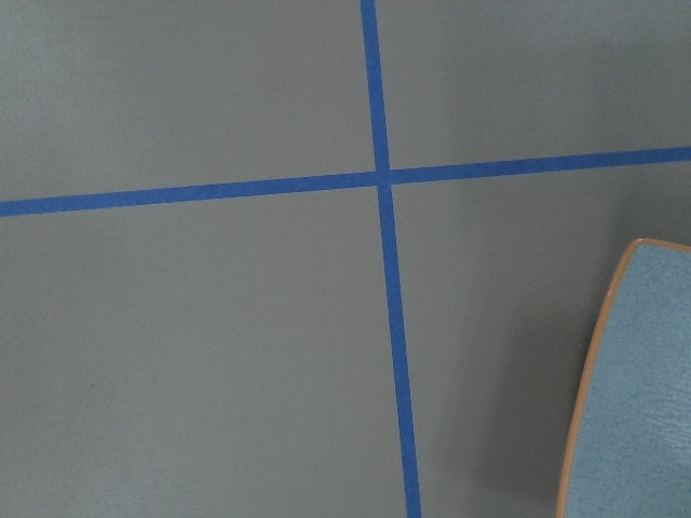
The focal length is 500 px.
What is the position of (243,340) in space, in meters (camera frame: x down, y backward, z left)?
(0.054, -0.341, 0.069)

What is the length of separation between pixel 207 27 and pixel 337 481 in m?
0.323

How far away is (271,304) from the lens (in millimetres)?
342

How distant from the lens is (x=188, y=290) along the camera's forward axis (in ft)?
1.113

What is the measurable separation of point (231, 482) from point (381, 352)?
135 mm

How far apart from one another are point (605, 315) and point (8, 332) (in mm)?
378

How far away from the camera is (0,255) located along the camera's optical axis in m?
0.333

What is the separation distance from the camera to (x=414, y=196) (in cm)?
34.7

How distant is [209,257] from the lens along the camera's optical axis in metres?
0.340

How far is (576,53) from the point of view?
353 mm

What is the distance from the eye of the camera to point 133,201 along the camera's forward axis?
0.338 metres

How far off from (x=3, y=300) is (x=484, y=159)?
1.113 feet

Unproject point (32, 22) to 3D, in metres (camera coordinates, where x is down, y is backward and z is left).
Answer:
(-0.161, -0.335, 0.210)

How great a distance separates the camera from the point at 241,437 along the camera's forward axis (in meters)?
0.340

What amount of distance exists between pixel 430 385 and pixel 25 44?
1.178ft

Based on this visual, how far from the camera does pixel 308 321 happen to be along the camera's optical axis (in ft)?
1.126

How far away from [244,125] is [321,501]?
0.262 m

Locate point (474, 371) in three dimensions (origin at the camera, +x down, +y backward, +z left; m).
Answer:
(0.077, -0.349, -0.090)
